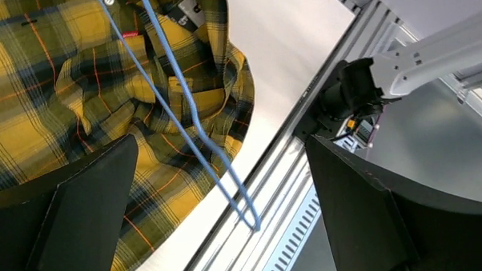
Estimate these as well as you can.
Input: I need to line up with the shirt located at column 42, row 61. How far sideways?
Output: left by 23.1 centimetres
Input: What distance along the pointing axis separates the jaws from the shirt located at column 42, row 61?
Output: 20.9 centimetres
